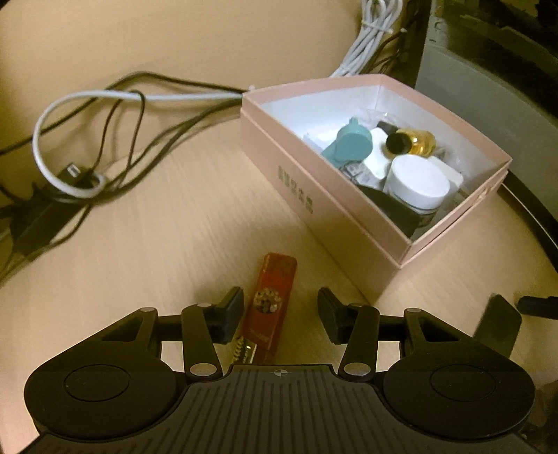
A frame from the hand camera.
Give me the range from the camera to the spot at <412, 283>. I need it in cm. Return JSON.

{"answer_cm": 16.9}

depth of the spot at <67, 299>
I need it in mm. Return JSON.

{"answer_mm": 157}

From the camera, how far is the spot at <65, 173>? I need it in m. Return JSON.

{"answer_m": 0.212}

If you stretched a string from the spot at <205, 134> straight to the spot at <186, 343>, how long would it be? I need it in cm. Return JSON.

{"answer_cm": 27.4}

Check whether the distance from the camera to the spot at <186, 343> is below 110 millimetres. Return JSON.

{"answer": true}

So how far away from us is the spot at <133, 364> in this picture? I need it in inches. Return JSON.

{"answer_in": 2.2}

